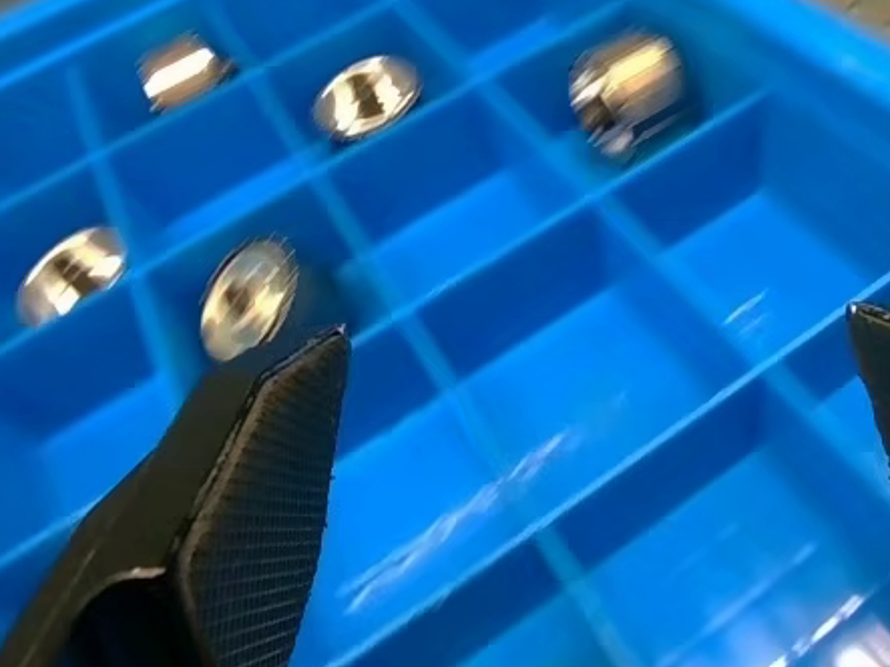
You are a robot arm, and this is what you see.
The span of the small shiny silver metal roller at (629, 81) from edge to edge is 0.032 m.
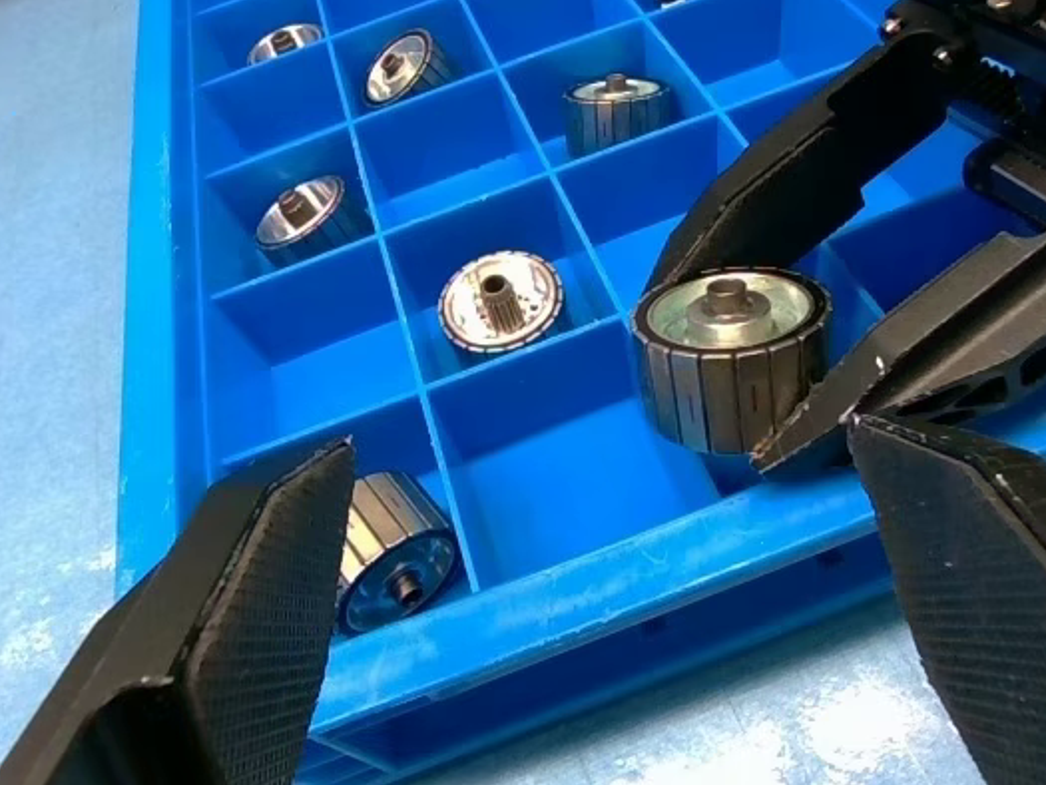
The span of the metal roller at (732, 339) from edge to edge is 0.034 m.
